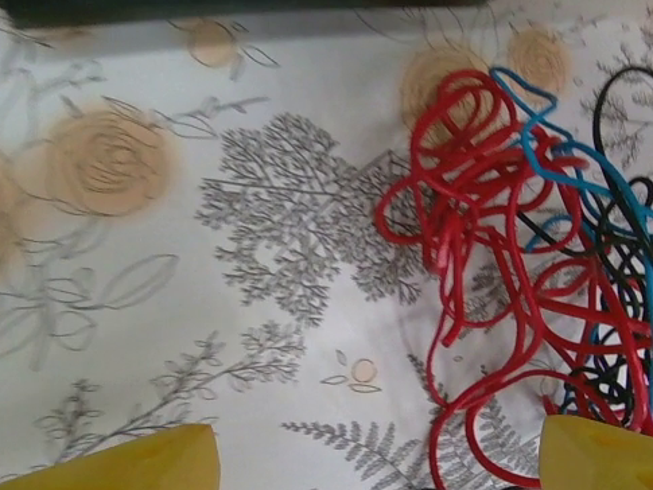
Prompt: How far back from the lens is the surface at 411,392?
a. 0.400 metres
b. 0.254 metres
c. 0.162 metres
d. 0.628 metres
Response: c

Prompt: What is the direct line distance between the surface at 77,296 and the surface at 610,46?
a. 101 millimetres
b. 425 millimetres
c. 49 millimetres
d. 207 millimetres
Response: d

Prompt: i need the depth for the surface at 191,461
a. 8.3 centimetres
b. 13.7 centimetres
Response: a

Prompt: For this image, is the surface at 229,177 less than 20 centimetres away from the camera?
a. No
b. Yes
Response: b

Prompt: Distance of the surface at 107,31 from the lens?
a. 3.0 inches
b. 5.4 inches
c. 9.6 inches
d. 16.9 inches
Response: b

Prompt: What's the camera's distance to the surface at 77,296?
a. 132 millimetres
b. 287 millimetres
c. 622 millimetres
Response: a

